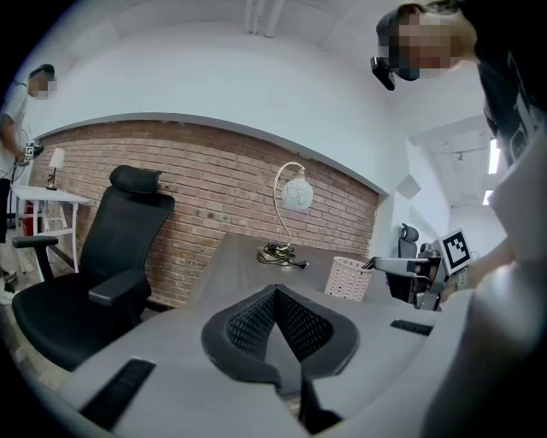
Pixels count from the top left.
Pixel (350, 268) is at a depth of 21.3 cm.
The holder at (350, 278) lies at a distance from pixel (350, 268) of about 2.0 cm.
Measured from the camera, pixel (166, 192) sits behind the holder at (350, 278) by 47.7 cm.
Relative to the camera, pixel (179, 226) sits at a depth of 72.0 cm.
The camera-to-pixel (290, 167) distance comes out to 90.3 cm.
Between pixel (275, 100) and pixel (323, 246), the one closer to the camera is pixel (275, 100).
